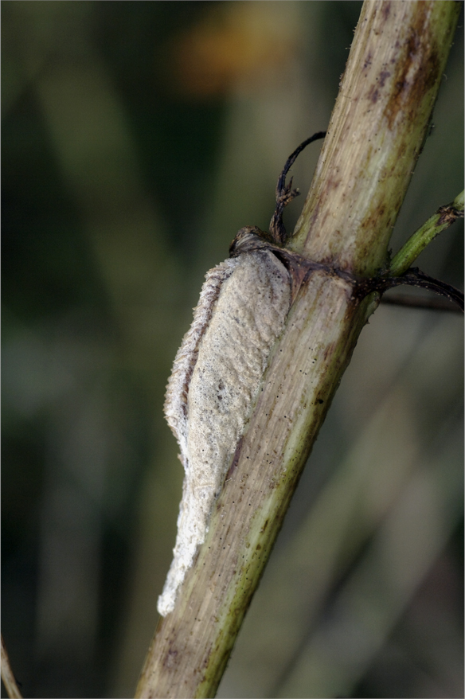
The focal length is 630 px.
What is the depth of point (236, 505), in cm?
5.0
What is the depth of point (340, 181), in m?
0.047
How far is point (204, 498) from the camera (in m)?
0.051
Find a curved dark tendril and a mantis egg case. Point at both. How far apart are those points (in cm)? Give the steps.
Curved dark tendril: pixel (287, 192), depth ≈ 4.9 cm
Mantis egg case: pixel (218, 388), depth ≈ 5.1 cm
Gap in the image plane ≈ 1.7 cm
Depth gap = 5.1 - 4.9 = 0.2 cm
Distance = sqrt(gap in the image plane^2 + depth gap^2) = sqrt(1.7^2 + 0.2^2) = 1.7 cm
